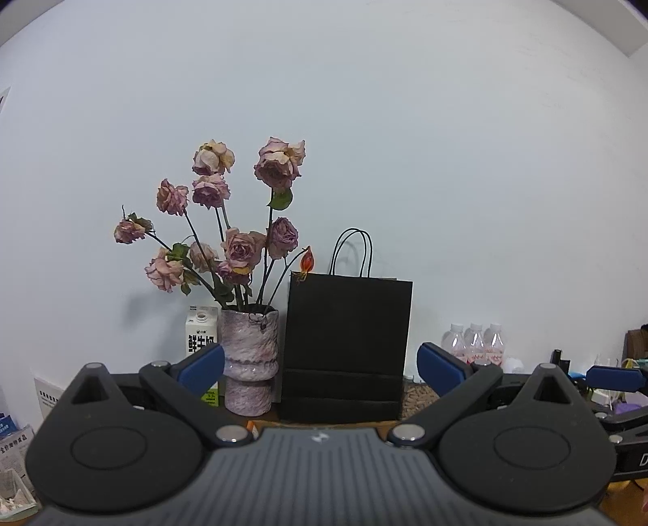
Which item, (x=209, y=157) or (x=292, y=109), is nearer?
(x=209, y=157)

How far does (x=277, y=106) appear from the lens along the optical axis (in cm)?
69.9

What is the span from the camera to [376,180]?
0.707 meters

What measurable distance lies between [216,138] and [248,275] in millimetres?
416

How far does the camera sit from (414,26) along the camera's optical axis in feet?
2.271

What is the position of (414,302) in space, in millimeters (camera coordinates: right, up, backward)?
(227, -78, -715)

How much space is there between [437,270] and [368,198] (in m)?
0.246

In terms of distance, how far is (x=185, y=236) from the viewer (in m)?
0.707

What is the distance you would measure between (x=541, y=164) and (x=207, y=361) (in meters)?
1.006

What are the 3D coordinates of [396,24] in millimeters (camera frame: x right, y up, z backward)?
(235, 777, -692)

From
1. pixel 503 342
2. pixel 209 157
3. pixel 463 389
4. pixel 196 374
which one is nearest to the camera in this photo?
pixel 463 389

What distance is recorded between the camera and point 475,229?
0.711 metres

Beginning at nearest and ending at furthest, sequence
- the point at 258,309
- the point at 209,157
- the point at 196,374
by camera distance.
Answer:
the point at 196,374, the point at 209,157, the point at 258,309

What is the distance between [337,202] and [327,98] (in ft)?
0.948

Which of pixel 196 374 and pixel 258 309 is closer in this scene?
pixel 196 374

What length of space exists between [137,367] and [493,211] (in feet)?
3.531

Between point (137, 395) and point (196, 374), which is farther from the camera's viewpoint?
point (196, 374)

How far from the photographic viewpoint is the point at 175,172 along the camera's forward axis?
70.3 cm

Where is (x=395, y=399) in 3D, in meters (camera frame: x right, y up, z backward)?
(0.160, -0.278, -0.600)

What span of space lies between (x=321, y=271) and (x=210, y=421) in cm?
64.7

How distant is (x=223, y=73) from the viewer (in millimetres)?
693

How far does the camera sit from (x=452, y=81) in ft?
2.294

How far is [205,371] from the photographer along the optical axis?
0.122m
